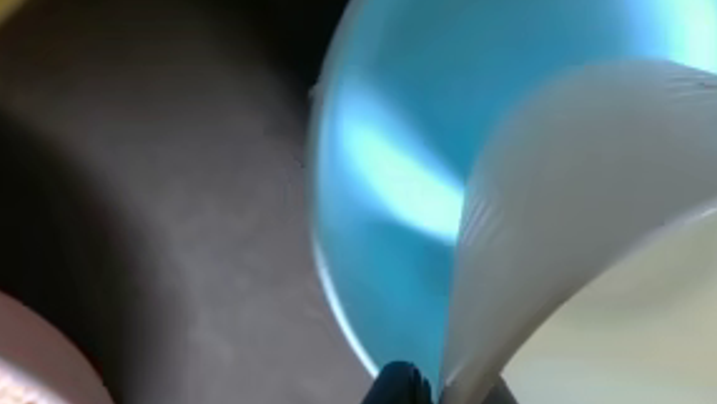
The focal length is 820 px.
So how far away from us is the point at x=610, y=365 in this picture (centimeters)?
~14.2 cm
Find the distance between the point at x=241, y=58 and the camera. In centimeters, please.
~16.3 cm
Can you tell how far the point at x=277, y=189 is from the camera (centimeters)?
~17.2 cm
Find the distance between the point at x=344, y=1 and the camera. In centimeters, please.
~16.3 cm
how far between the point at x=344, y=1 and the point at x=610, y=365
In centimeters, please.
~8.6 cm
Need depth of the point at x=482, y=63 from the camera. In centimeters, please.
~16.8 cm
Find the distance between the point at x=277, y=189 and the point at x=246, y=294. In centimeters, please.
~2.4 cm
